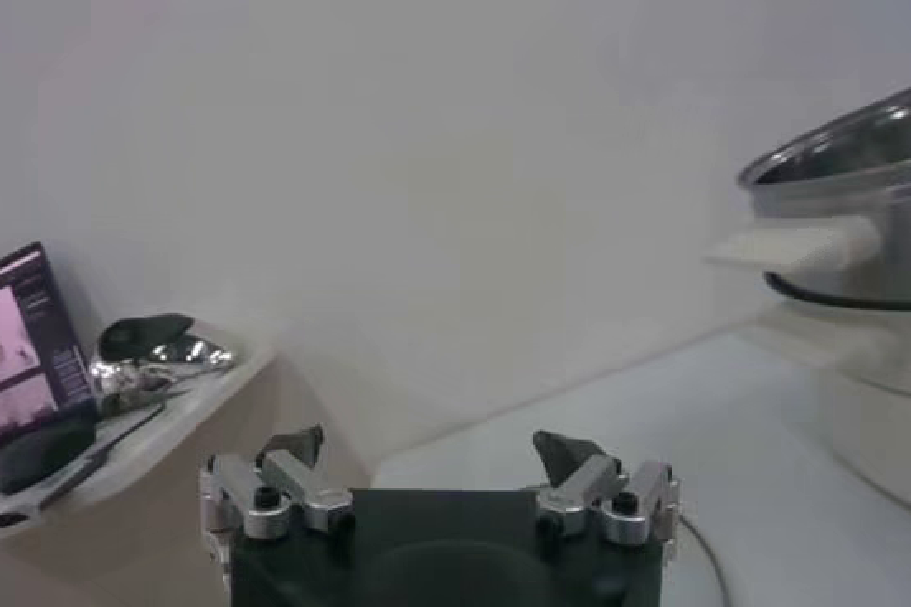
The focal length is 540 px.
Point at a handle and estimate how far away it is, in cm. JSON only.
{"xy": [827, 243], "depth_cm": 26.3}
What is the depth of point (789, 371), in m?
0.529
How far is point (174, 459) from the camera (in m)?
0.824
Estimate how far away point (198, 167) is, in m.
0.723
